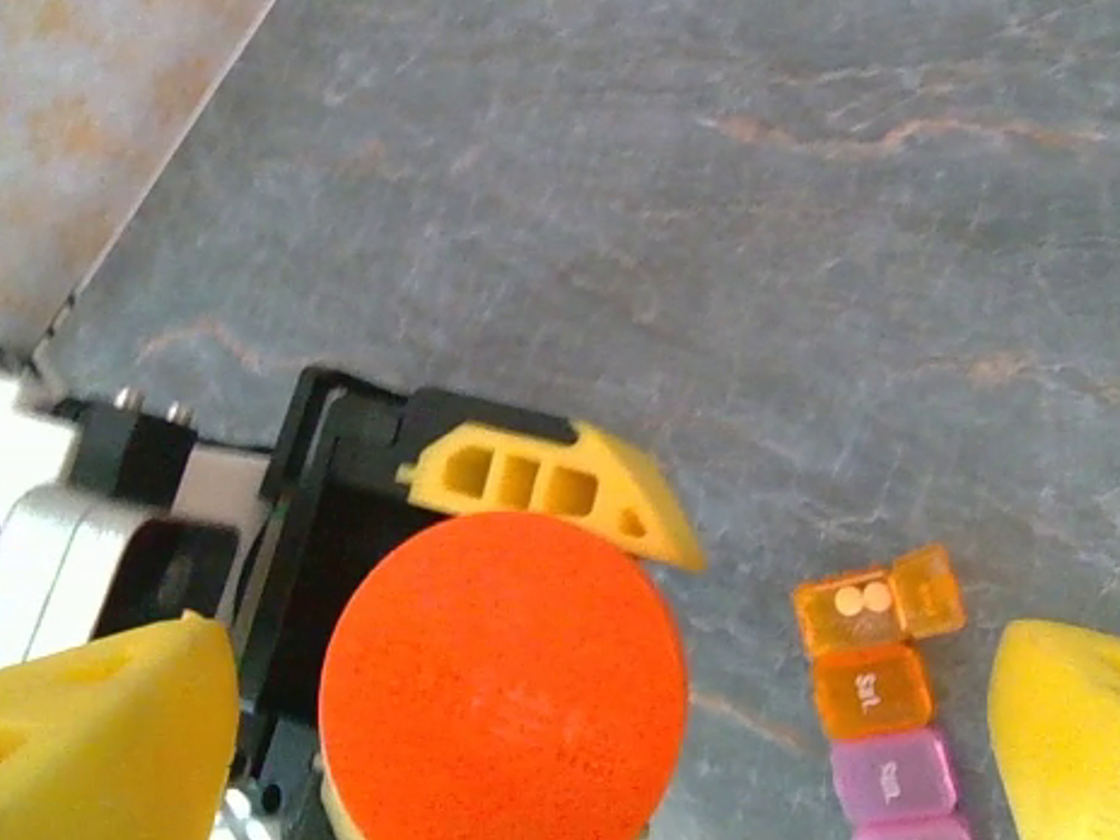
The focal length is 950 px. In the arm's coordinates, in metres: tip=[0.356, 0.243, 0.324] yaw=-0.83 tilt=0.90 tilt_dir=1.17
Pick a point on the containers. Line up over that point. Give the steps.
Containers: pixel (884, 735)
Going straight down, the gripper lands at: (999, 645)
Gap right in the image ≈ -0.040 m
Gap up in the image ≈ -0.029 m
Image right, in the arm's axes = (cos(yaw), sin(yaw)) = (cos(-0.83), sin(-0.83)) = (0.675, -0.738)
Image up, in the arm's axes = (-sin(yaw), cos(yaw)) = (0.738, 0.675)
Move = gap right × image right + gap up × image up = -0.040 × (0.675, -0.738) + (-0.029) × (0.738, 0.675) = (-0.048, 0.010) m
Target = tip + move = (0.356, 0.243) + (-0.048, 0.010) = (0.308, 0.253) m
Distance to move = √((-0.048)² + 0.010²) = 0.049 m
Lined up before moving (within 0.02 m)? 0.049 ≥ 0.02, so no
